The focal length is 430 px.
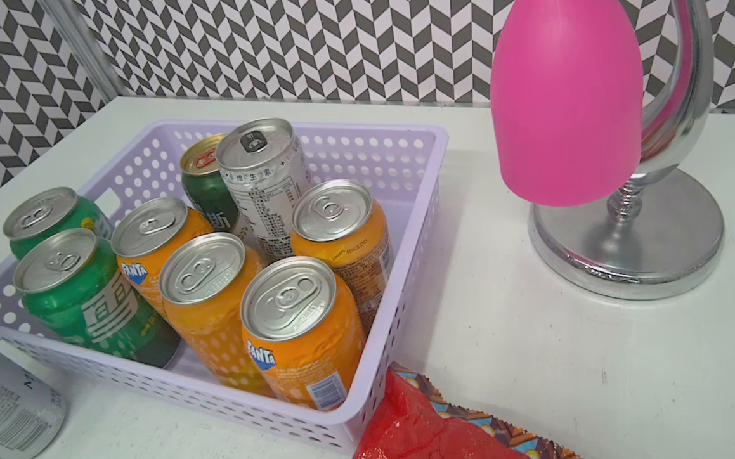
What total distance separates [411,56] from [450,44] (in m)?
0.05

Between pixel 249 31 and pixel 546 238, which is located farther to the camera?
pixel 249 31

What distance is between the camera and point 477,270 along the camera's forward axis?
362mm

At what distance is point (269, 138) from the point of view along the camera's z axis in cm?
29.4

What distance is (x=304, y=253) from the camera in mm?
272

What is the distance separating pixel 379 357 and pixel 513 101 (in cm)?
15.0

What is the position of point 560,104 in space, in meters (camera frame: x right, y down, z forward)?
(0.096, -0.058, 0.214)

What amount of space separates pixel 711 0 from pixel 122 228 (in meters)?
0.54

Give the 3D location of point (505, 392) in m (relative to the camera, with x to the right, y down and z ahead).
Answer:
(0.094, 0.104, 0.292)

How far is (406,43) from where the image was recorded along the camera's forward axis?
1.731 feet

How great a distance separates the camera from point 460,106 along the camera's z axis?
549mm

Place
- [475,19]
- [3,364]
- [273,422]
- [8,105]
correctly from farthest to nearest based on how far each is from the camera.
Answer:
[8,105] → [475,19] → [3,364] → [273,422]

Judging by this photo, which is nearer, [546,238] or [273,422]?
[273,422]

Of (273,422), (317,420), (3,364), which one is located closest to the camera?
(317,420)

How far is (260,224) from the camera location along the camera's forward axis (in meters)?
0.30

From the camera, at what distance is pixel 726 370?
0.28m

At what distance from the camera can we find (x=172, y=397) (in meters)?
0.30

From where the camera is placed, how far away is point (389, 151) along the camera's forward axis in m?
0.39

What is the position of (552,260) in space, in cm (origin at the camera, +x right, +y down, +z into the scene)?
(15.1, 2.4, 35.0)

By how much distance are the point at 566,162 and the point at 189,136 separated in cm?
37.4

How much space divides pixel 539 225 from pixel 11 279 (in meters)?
0.45

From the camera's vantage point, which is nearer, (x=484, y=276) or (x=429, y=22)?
(x=484, y=276)

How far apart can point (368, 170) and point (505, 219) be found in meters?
0.13
